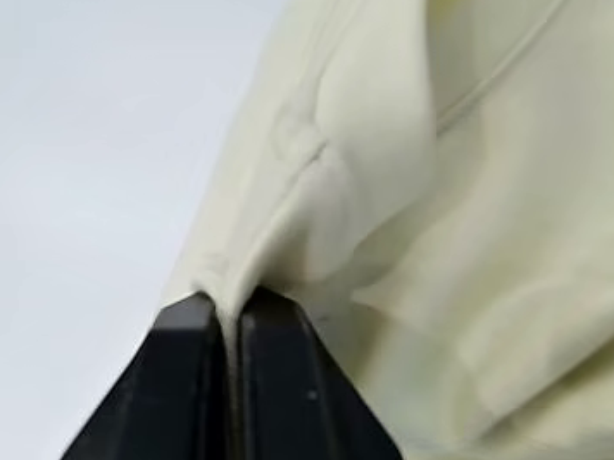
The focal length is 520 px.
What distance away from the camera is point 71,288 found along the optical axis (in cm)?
21.2

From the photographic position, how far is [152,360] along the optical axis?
0.066 meters

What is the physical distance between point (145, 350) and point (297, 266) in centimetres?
2.7

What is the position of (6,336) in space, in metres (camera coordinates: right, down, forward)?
(-0.130, 0.046, 0.213)

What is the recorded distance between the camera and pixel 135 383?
64mm

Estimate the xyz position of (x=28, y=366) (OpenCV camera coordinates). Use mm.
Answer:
(-112, 54, 197)

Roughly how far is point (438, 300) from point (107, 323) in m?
0.138

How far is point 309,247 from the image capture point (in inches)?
3.22

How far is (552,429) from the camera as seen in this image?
0.081 meters

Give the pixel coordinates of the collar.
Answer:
(530, 49)

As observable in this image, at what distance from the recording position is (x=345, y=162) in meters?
0.087

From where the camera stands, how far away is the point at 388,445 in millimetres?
61

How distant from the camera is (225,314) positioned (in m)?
0.075

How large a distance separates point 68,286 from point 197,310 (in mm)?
164
